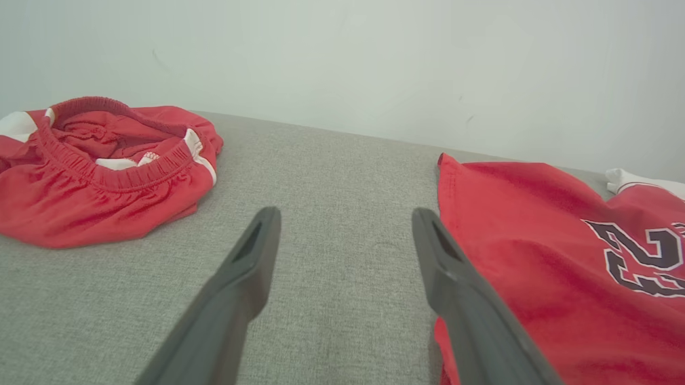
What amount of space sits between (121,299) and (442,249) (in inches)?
7.72

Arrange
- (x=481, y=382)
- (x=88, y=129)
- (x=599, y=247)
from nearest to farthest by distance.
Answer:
(x=481, y=382), (x=599, y=247), (x=88, y=129)

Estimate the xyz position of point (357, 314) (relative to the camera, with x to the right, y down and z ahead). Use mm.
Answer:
(9, 77, 202)

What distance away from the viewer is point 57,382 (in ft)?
0.487

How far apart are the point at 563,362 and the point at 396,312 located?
0.100 metres

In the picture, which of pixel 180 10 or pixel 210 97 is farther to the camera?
pixel 210 97

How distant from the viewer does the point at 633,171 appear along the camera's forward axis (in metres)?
0.680

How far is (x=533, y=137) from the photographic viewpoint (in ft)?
2.122

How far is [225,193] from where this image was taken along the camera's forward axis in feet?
0.922

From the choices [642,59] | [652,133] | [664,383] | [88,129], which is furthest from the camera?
[652,133]

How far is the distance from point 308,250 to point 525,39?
552mm

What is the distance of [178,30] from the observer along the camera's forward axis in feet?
1.784

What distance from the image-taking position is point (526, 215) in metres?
0.309

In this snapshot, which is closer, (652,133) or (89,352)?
(89,352)

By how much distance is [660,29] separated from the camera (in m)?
0.550

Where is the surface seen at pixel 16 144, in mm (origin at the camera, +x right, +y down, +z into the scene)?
(-288, -43, 269)

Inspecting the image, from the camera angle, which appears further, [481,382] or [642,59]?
[642,59]

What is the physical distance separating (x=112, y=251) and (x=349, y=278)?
16.4 centimetres

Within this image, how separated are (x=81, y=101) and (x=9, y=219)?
0.467 ft

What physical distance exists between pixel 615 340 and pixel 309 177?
10.40 inches

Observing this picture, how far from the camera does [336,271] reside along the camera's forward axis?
0.227 meters

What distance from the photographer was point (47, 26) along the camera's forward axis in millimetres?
531

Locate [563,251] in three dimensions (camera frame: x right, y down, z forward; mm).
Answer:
(160, 42, 234)
